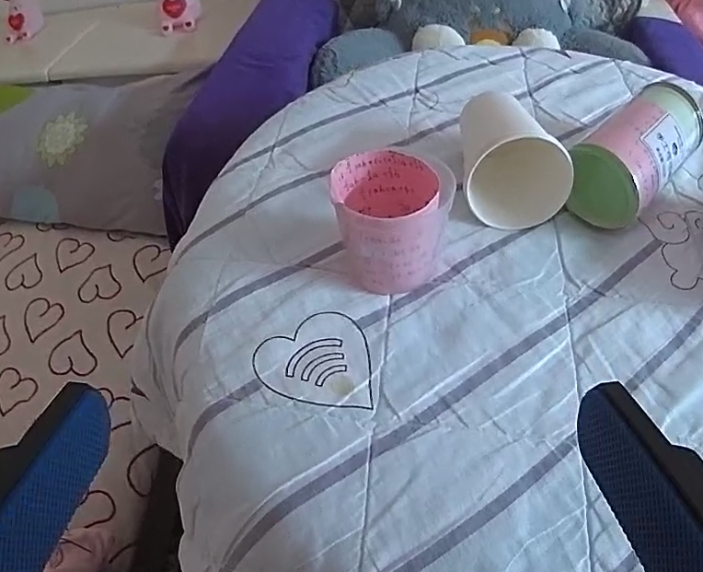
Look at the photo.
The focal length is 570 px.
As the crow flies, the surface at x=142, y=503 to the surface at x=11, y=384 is 12.3 in.
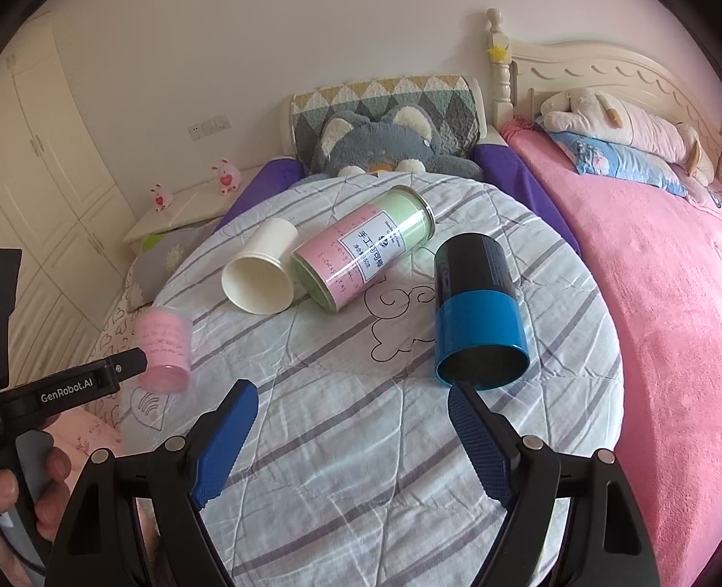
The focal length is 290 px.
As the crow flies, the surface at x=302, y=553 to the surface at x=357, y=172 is 35.1 in.
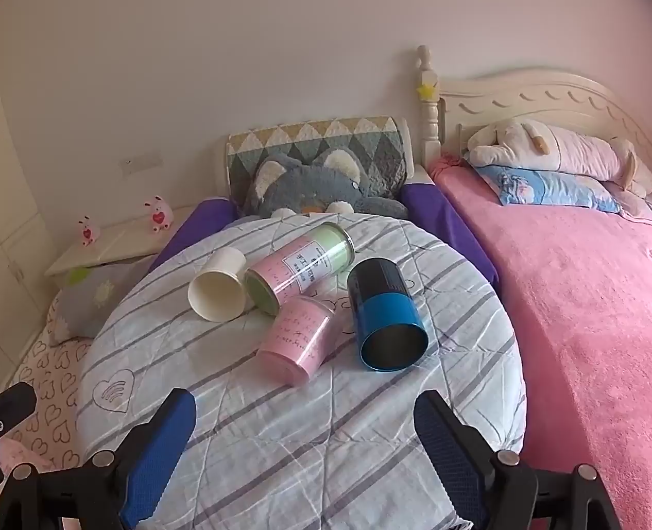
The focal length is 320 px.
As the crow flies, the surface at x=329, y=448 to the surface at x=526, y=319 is 21.0 in.
